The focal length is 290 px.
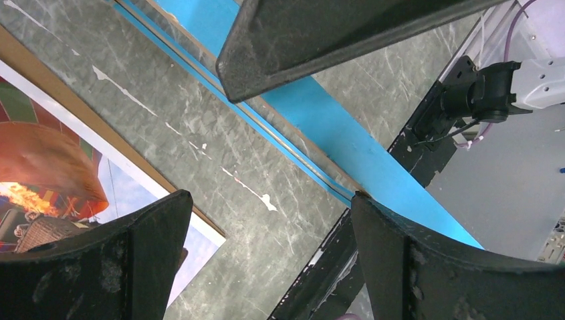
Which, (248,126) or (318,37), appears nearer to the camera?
(318,37)

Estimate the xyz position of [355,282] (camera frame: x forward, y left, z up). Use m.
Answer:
(0.516, -0.131, -0.221)

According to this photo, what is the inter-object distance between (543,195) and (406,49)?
0.504 meters

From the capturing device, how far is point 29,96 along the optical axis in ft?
1.146

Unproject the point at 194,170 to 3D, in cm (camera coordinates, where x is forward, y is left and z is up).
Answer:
(42.4, 12.9, -1.5)

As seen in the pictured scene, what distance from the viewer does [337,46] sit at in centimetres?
7.8

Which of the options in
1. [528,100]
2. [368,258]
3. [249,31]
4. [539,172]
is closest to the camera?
[249,31]

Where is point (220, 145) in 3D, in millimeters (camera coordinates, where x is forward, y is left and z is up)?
(435, 93, 22)

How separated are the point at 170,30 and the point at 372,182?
388 millimetres

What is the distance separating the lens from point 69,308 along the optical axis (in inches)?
2.53

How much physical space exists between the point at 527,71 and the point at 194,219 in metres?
0.520

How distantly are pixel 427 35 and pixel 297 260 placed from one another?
483mm

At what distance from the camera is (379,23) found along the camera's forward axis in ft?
0.247

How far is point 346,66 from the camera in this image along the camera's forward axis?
49.7 centimetres

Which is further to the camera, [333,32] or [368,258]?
[368,258]

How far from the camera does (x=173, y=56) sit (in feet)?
1.334

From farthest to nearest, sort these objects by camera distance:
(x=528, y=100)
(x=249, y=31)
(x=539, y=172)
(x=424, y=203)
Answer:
1. (x=539, y=172)
2. (x=528, y=100)
3. (x=424, y=203)
4. (x=249, y=31)

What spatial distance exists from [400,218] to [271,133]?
1.194 ft

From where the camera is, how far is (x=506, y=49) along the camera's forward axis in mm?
616

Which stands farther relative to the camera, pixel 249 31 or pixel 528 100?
pixel 528 100

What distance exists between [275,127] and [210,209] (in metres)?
0.163

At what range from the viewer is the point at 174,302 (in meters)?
0.423

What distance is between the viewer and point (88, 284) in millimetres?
70
